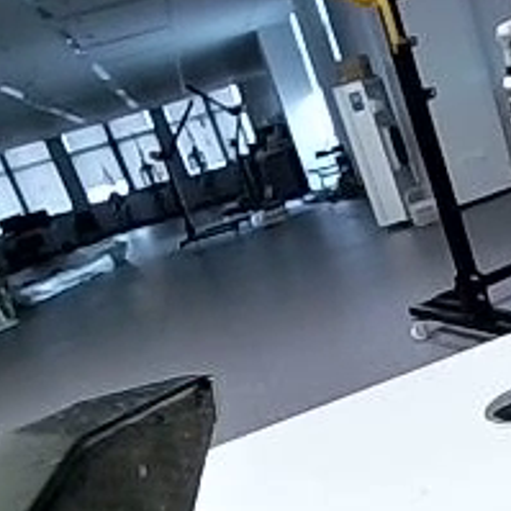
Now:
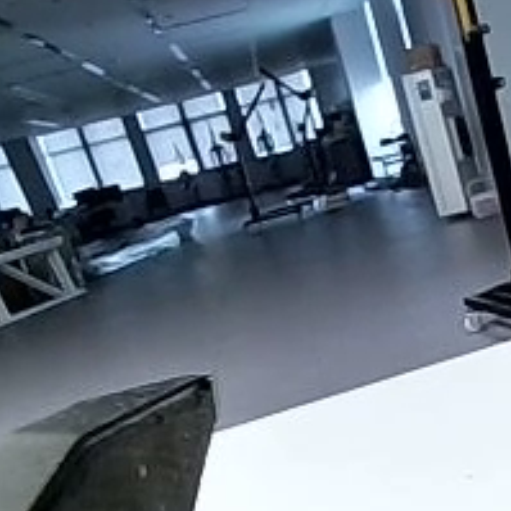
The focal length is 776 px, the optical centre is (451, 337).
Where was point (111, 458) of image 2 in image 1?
on the gripper
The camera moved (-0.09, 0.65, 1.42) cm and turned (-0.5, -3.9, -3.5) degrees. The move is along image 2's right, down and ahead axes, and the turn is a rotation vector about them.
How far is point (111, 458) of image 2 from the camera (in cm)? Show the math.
In image 1: it moves with the camera, so can't triangulate
Depth ≈ 7.3 cm
